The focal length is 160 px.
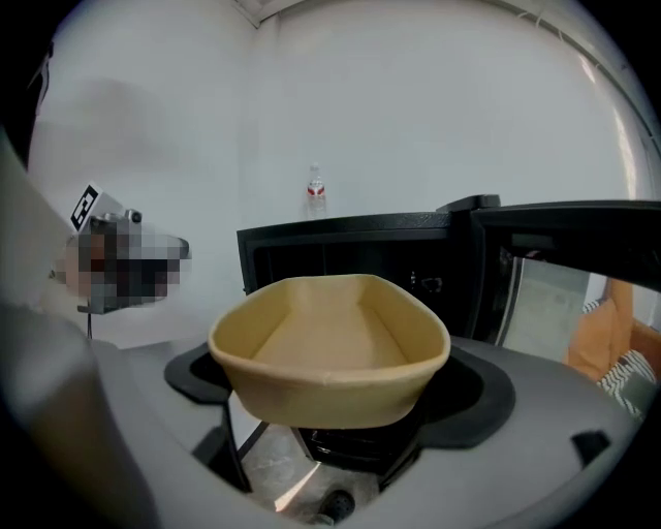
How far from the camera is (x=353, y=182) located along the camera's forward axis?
522 millimetres

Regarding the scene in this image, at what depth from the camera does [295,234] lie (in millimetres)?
226

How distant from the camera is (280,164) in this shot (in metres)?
0.586

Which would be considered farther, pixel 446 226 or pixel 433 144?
pixel 433 144

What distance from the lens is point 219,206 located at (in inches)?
20.55

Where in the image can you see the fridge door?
[563, 243]

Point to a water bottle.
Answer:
[316, 192]

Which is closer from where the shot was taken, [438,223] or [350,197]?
[438,223]

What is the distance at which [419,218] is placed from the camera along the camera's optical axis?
6.72 inches

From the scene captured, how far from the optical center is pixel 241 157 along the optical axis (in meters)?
0.607

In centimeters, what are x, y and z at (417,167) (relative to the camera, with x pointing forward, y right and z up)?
(44.5, 29.4, 31.6)

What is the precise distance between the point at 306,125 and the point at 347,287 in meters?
0.691

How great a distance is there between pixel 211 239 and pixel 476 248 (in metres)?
0.707

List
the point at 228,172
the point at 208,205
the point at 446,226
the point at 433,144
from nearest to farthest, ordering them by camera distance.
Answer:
the point at 446,226 < the point at 433,144 < the point at 208,205 < the point at 228,172

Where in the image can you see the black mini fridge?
(351,258)

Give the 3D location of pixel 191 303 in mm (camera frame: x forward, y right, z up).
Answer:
(415, -474, -144)

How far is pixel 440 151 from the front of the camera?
40.5 cm

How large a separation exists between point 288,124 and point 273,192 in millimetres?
318

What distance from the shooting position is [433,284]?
0.218 m

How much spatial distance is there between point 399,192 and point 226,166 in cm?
69.4
